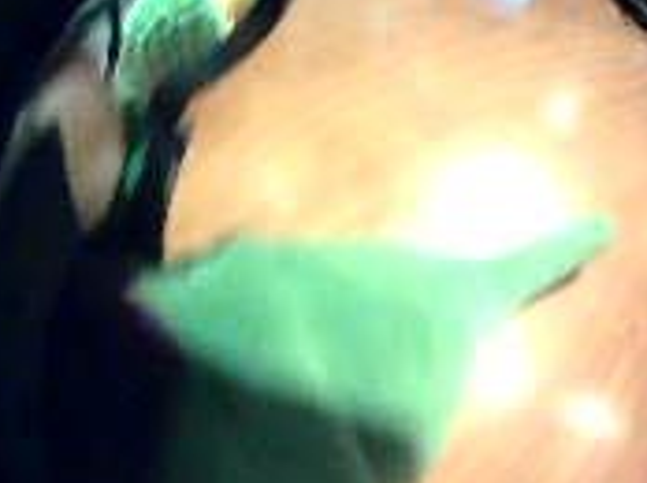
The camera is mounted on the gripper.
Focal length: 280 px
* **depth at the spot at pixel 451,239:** 81 mm
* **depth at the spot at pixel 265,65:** 182 mm
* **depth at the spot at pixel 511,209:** 79 mm
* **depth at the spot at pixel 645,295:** 51 mm
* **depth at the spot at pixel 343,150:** 123 mm
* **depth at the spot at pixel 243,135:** 150 mm
